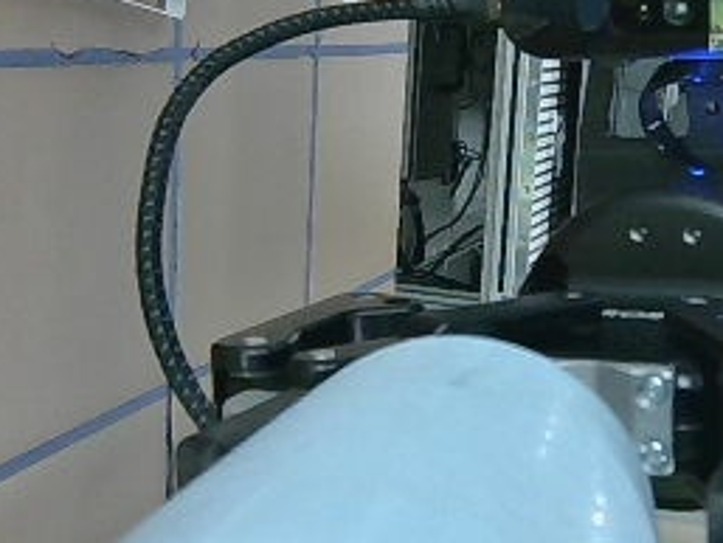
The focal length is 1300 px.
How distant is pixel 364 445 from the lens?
0.153 meters

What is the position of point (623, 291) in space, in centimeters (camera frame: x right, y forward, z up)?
(5.4, 26.8, -0.4)

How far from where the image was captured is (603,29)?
0.940ft

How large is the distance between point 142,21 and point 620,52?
0.634m

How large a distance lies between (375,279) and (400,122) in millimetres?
166

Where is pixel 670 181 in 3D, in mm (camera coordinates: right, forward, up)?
(67, 279, 20)

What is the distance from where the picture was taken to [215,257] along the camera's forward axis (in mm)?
1016

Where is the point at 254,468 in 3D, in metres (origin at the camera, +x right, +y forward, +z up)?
(-0.012, 0.152, -0.022)

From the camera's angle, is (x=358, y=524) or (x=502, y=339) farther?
(x=502, y=339)

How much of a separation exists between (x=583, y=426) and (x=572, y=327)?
0.073 metres

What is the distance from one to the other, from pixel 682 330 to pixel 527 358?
0.049 metres

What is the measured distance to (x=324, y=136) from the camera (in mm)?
1176

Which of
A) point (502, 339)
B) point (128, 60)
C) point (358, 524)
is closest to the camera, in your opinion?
point (358, 524)

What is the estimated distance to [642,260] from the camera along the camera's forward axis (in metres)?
0.267

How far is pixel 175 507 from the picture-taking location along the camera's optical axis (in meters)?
0.149

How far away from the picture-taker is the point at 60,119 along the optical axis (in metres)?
0.811

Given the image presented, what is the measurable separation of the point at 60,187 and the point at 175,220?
0.144 meters

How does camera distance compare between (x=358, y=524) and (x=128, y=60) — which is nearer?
(x=358, y=524)

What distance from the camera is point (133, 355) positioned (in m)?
0.924

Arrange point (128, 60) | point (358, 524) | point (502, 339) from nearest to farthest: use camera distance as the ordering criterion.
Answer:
point (358, 524) → point (502, 339) → point (128, 60)

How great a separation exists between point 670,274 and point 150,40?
2.218 ft

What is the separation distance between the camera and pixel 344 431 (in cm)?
15.9
